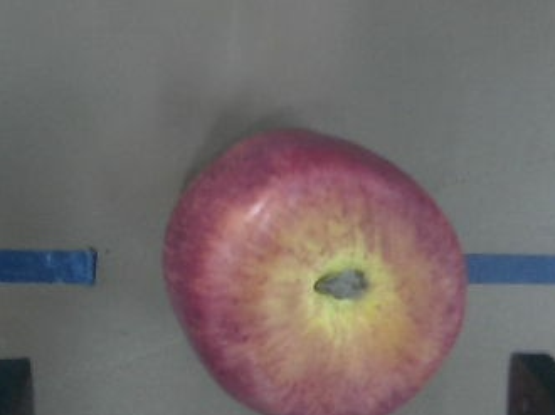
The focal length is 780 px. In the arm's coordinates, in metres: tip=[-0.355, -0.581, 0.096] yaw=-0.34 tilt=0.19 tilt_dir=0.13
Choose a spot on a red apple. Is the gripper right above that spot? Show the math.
Red apple: pixel (313, 266)
Where the gripper would land: (232, 320)
Error right in the picture ≈ 0.019 m
Error up in the picture ≈ 0.014 m
Picture right, in the arm's axes = (cos(yaw), sin(yaw)) = (cos(-0.34), sin(-0.34)) = (0.943, -0.333)
Picture up, in the arm's axes = (-sin(yaw), cos(yaw)) = (0.333, 0.943)
Move = error right × picture right + error up × picture up = 0.019 × (0.943, -0.333) + 0.014 × (0.333, 0.943) = (0.023, 0.007) m
New position = tip + move = (-0.355, -0.581) + (0.023, 0.007) = (-0.332, -0.574) m
Distance to move = √(0.023² + 0.007²) = 0.024 m
Lined up (within 0.02 m)? 0.024 ≥ 0.02, so no
